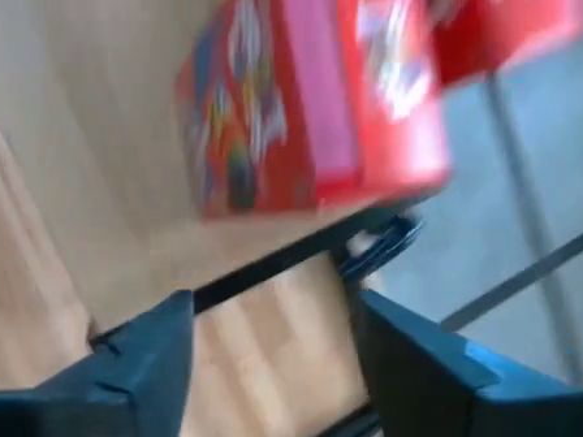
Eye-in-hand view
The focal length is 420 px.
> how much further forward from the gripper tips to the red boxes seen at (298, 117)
Approx. 19 millimetres
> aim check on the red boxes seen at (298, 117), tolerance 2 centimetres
No
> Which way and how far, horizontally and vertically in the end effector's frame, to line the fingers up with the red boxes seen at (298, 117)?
Right 5 millimetres and up 45 millimetres
